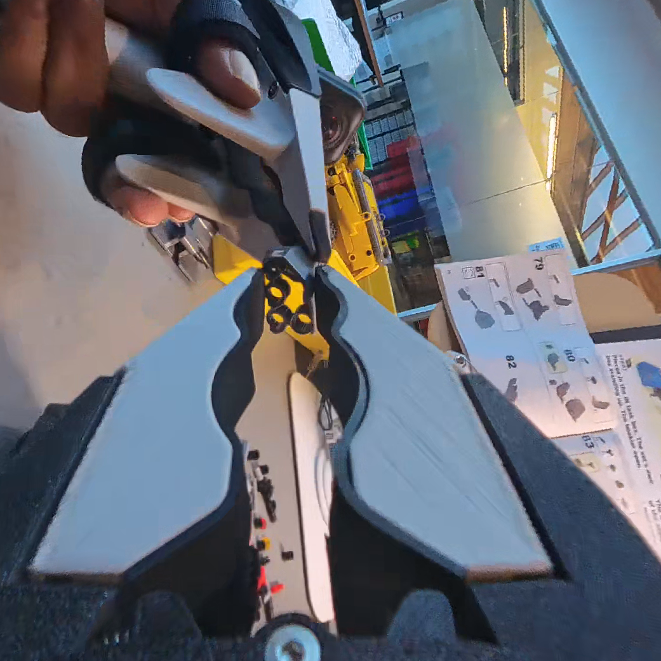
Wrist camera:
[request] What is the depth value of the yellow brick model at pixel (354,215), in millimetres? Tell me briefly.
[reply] Roughly 479mm.
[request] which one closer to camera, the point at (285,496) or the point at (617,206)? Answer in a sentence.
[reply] It's the point at (285,496).
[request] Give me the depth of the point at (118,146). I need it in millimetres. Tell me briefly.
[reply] 185mm or so.
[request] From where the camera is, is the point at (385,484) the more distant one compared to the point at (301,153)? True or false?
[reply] false
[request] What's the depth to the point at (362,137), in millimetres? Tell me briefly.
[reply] Estimated at 850mm.
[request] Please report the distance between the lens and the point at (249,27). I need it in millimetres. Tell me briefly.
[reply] Maybe 173mm.
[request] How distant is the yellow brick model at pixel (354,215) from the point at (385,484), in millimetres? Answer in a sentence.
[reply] The distance is about 425mm.
